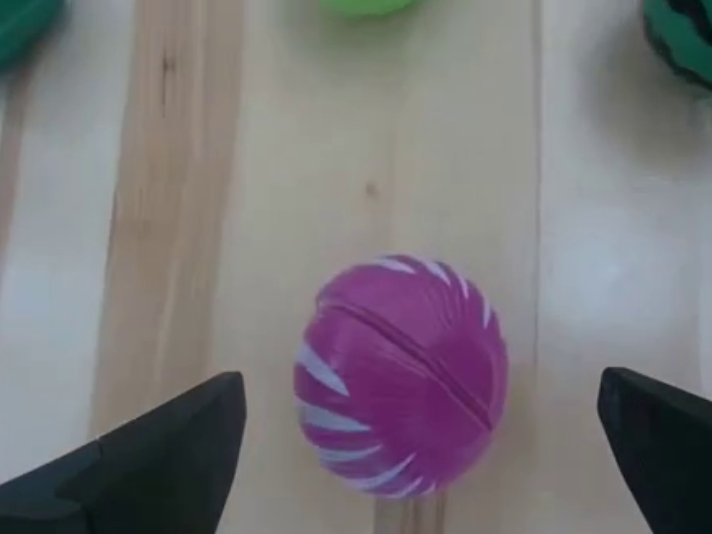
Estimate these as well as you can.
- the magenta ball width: 1.8 inches.
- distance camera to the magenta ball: 4.2 inches.
